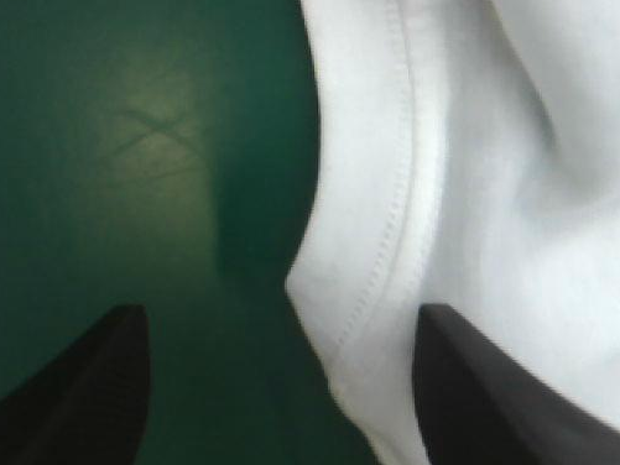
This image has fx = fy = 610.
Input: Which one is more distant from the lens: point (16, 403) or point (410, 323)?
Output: point (410, 323)
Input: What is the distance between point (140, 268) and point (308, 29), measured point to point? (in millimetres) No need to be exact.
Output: 71
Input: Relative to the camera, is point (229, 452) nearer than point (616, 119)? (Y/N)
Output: N
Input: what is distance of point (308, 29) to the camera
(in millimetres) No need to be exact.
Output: 123
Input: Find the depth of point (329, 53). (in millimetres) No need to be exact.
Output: 123
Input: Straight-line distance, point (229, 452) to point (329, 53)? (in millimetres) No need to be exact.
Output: 104
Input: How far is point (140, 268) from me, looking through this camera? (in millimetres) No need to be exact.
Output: 150
